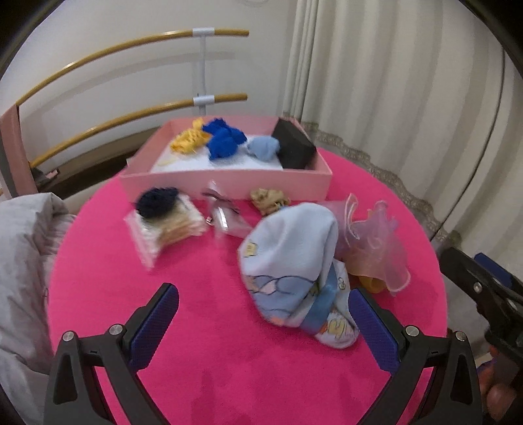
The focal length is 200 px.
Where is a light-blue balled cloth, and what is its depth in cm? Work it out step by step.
Pixel: (263, 149)
Edges: (258, 159), (266, 135)
Size in pixels = sqrt((266 - 258)^2 + (159 - 135)^2) = 25 px
Real size ≈ 4.7 cm
Distance = focal length * real size / size in pixels = 200 * 4.7 / 25 = 37.6 cm
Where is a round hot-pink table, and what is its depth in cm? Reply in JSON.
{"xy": [203, 294], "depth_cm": 20.6}
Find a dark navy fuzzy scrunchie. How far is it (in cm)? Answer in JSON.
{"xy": [157, 201], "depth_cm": 24.3}
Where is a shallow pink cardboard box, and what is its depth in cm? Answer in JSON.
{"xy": [229, 185], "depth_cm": 28.8}
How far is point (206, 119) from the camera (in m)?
0.464
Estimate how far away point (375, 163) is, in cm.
102.3
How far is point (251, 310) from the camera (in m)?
0.198
